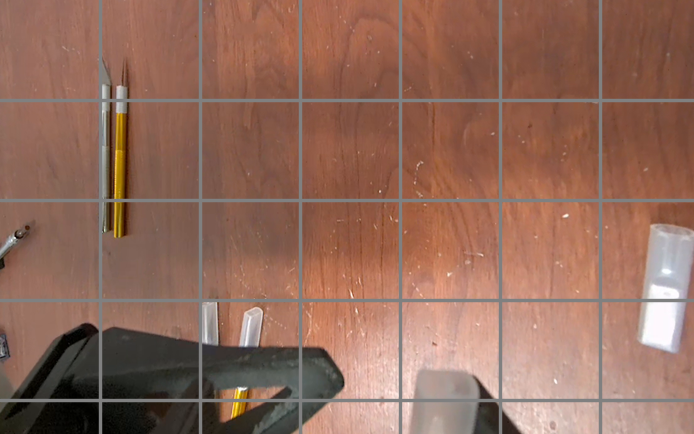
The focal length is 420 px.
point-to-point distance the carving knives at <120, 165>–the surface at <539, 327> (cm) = 30.6
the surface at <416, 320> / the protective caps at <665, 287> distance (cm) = 10.0
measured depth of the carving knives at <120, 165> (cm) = 32.7
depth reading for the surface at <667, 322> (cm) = 15.2
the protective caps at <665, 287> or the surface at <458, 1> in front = protective caps at <665, 287>
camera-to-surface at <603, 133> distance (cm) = 16.1
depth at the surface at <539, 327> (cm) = 18.3
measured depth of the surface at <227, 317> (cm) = 28.6
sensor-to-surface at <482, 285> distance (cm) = 19.3
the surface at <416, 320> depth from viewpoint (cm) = 21.3
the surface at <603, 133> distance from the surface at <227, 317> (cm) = 23.4
